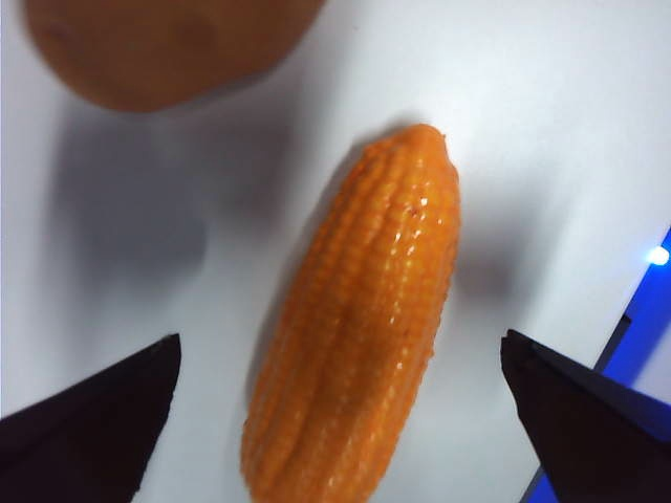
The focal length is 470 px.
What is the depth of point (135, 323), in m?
0.203
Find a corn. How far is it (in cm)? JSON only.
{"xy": [358, 324], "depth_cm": 14.3}
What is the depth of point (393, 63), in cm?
16.0
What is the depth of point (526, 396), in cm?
9.8
